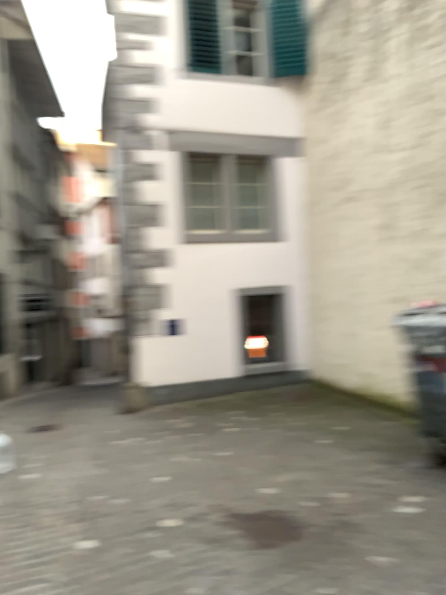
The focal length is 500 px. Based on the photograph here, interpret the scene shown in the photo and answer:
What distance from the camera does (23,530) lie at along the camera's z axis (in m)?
3.78

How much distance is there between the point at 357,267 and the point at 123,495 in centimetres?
323

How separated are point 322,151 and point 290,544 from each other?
231cm

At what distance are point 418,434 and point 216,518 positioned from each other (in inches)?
83.6

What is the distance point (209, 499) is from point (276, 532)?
793 millimetres

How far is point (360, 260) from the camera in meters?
1.81

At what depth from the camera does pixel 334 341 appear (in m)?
2.17

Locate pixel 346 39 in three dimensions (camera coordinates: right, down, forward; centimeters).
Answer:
(57, -119, 234)

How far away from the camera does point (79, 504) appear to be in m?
4.11

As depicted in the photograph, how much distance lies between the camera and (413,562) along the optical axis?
2703mm

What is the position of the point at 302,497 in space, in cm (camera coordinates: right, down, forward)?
(58, 150, 373)

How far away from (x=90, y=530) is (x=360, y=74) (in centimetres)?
337

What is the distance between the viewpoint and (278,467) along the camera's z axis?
445cm

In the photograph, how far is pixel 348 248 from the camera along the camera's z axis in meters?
1.93

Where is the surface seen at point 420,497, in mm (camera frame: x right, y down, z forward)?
(1365, 1400, 3490)

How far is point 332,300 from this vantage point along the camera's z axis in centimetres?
221

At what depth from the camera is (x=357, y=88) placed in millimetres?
1937
